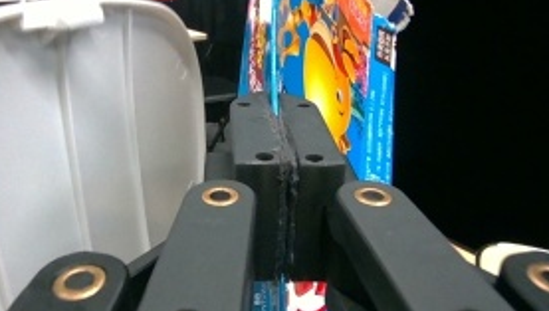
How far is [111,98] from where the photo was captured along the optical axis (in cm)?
13.5

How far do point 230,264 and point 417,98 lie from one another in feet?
4.203

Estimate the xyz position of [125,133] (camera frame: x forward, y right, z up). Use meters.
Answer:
(0.145, -0.052, 0.008)

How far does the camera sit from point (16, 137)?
0.333 ft

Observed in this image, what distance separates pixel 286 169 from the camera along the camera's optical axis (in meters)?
0.088

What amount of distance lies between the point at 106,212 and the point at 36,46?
62 mm

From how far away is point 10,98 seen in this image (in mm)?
97

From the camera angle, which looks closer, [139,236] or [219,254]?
[219,254]

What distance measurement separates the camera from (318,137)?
9.9 centimetres

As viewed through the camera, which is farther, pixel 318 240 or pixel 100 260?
pixel 318 240

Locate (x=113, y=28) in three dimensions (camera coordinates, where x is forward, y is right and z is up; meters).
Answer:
(0.128, -0.050, 0.039)

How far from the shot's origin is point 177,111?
0.177m

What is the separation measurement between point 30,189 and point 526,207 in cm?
119.0

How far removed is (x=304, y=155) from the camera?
0.090m

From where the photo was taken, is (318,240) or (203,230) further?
(318,240)

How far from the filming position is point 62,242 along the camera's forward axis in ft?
0.407

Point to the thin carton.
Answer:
(326,32)

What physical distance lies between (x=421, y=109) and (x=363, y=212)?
1.255 m
